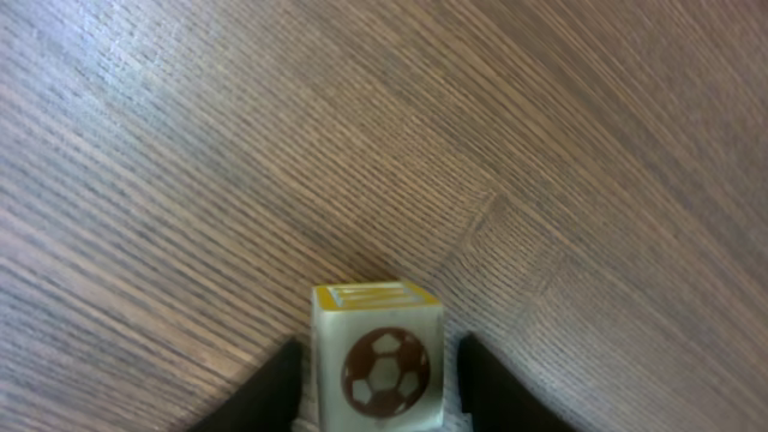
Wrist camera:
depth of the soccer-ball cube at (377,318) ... 0.090 m
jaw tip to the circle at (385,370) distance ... 0.006 m
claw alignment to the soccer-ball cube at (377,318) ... Left 0.001 m, then up 0.012 m
